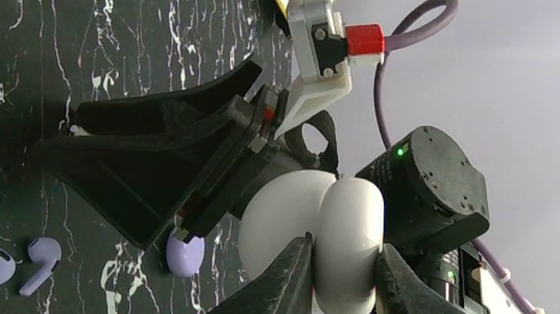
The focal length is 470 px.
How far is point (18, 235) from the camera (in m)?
0.26
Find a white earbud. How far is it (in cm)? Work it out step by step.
Pixel: (43, 249)
Edges: (37, 289), (47, 237)
Size in the image = sqrt((47 - 37)^2 + (289 - 237)^2) = 53 px
Actual size ≈ 2.9 cm
Depth = focal length * actual size / size in the image = 470 * 2.9 / 53 = 25.7 cm
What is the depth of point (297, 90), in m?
0.25
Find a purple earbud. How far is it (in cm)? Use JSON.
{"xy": [182, 255], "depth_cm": 41.2}
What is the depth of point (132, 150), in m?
0.24
